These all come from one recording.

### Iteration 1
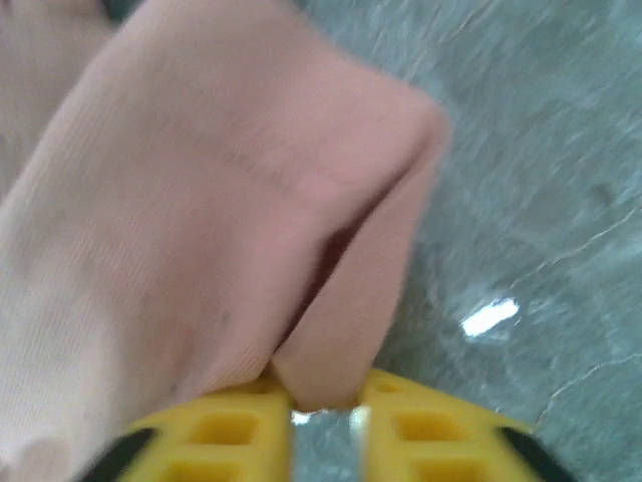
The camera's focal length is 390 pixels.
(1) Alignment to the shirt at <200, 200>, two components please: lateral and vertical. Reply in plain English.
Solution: Go 27mm to the left and 43mm up.

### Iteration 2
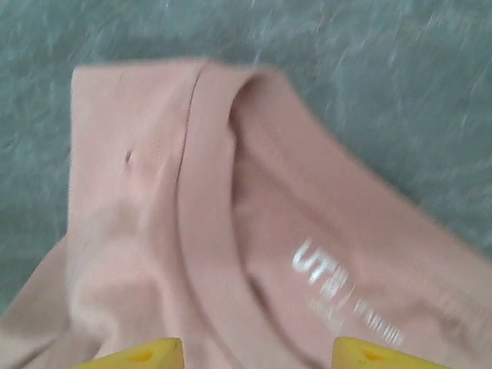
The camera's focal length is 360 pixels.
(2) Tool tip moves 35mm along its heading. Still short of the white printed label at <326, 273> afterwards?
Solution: yep
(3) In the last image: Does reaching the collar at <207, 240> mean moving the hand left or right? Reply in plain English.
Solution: I'm going with left.

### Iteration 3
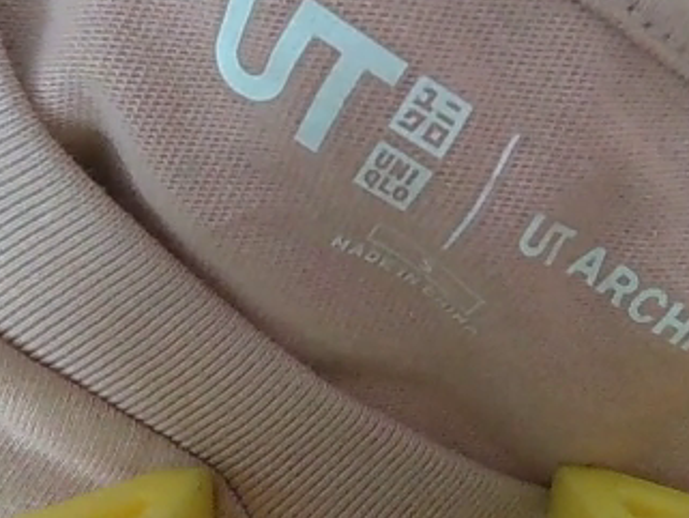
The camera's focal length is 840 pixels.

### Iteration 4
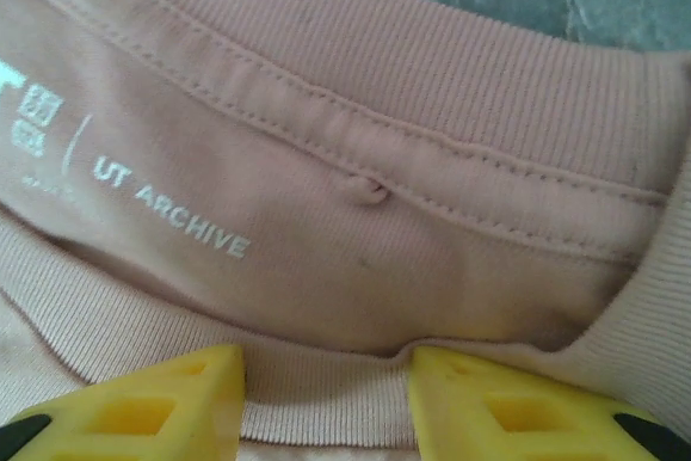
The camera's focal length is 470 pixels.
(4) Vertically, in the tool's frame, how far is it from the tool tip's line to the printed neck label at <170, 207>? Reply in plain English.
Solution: Estimate: 32mm up.
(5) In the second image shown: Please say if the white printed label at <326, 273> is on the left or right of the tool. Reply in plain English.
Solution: For the white printed label at <326, 273>, it's right.
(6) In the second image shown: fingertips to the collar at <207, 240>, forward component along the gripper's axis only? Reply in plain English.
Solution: Approx. 71mm.
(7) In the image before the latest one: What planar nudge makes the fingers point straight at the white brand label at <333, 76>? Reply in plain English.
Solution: 5mm to the left and 47mm up, then it's aligned.
